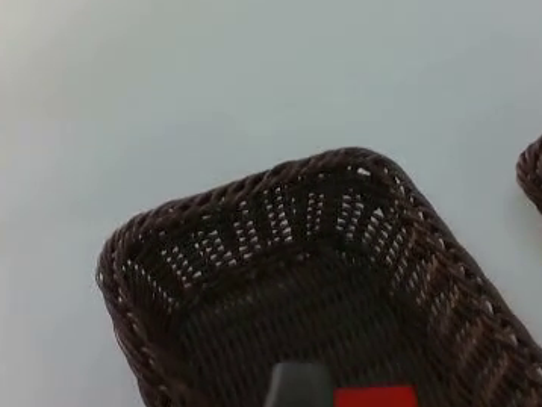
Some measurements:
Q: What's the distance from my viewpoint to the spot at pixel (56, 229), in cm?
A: 60.8cm
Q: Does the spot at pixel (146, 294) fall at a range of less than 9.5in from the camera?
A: no
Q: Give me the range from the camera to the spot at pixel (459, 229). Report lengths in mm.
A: 609mm
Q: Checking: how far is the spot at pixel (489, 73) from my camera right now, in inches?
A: 27.9in
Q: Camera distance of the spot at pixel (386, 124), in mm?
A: 674mm
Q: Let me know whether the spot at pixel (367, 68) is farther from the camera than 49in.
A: no
